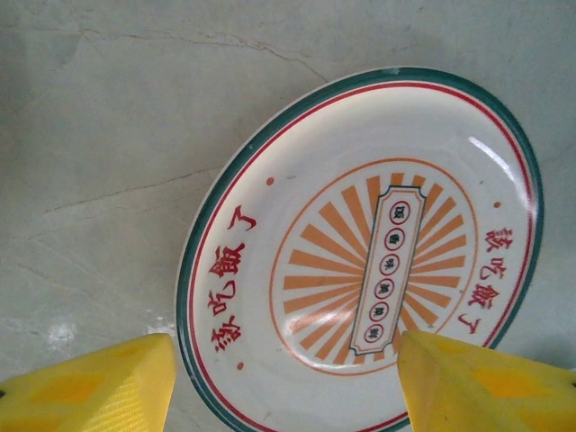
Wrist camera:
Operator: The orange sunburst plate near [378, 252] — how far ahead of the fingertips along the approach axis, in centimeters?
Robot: 7.3
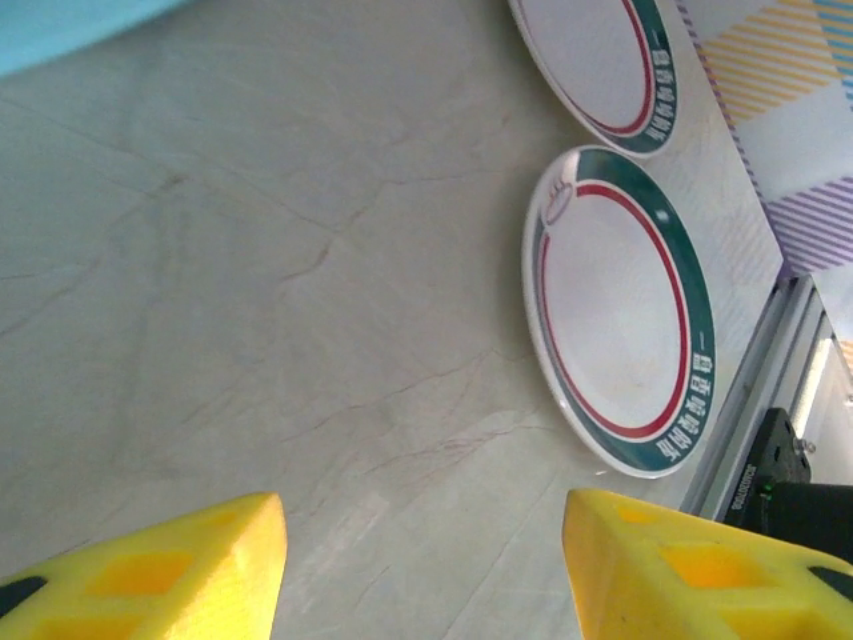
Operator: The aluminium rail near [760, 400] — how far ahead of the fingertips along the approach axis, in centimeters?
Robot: 27.9
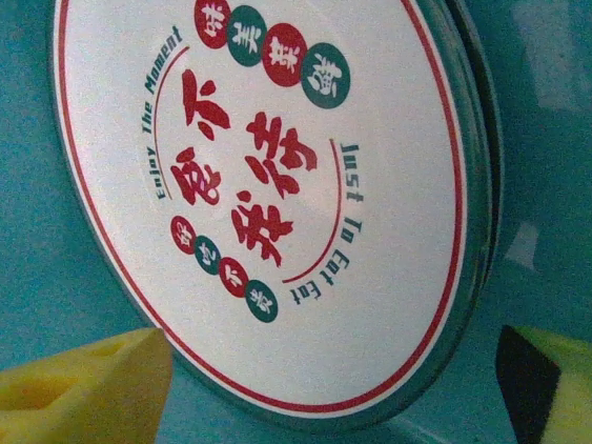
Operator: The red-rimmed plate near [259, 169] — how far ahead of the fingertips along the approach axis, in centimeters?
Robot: 5.3
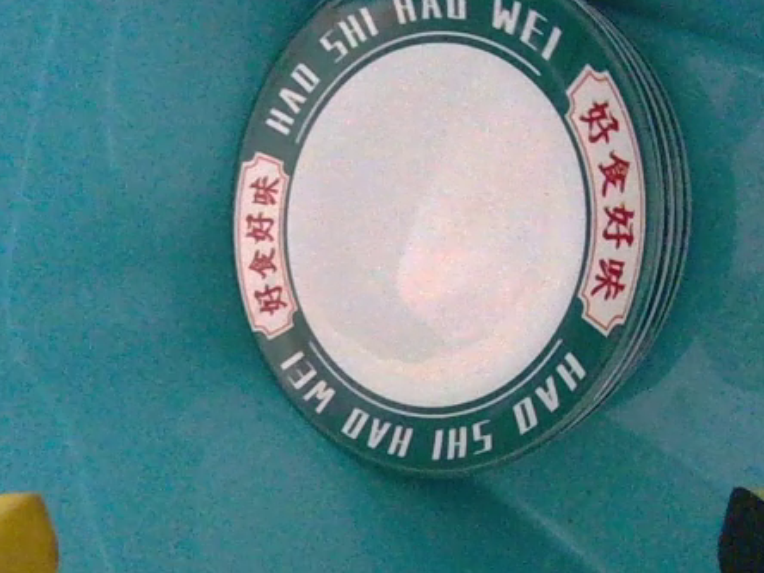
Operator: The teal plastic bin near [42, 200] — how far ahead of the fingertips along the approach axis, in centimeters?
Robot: 16.9
